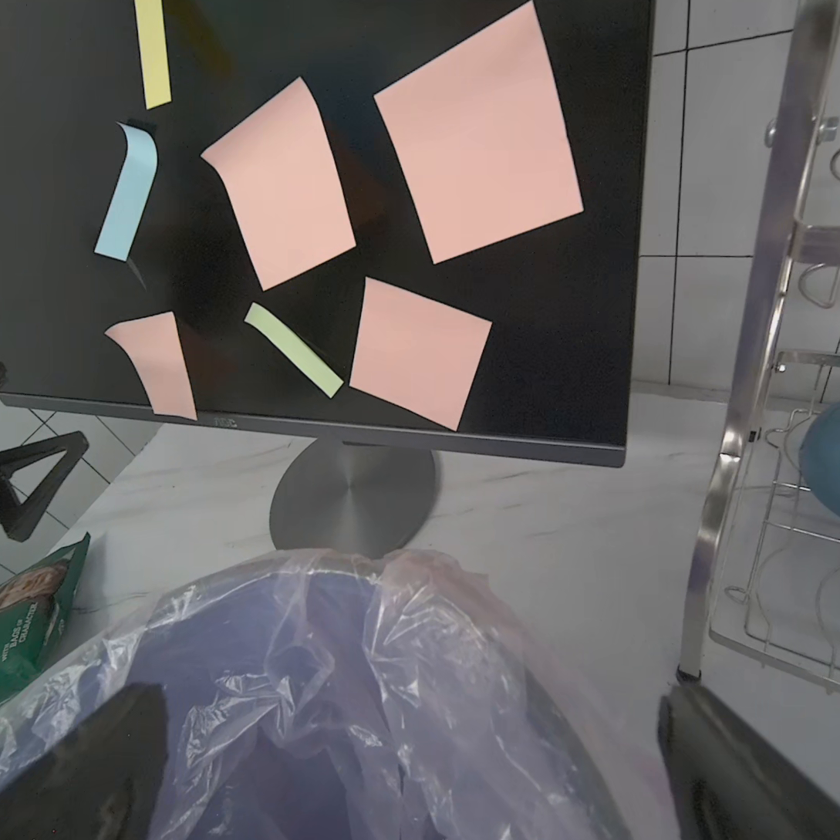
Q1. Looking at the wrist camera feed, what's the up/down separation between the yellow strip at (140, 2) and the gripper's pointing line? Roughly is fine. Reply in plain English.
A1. In the gripper frame, the vertical correction needed to align with the yellow strip at (140, 2) is 6 in up.

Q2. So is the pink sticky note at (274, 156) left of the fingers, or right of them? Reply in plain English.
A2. From the hand's current position, the pink sticky note at (274, 156) is to the left.

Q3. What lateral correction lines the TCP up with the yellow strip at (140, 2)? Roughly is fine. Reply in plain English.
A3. The lateral offset of the yellow strip at (140, 2) from the gripper fingertips is 5 in to the left.

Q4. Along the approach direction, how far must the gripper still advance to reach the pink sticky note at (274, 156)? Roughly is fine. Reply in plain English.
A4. In the pointing direction, the distance still to close between the jaws and the pink sticky note at (274, 156) is 10 in.

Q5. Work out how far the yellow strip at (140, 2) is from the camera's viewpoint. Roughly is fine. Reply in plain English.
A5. Along the camera's viewing axis, the yellow strip at (140, 2) is 10 in out.

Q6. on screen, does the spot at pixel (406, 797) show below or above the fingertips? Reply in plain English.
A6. In the shot, the spot at pixel (406, 797) is below the fingertips.

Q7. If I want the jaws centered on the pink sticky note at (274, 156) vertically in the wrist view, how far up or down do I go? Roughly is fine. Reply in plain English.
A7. Relative to where the jaws point in the wrist view, the pink sticky note at (274, 156) is 3 in up.

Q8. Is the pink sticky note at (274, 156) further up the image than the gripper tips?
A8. Yes.

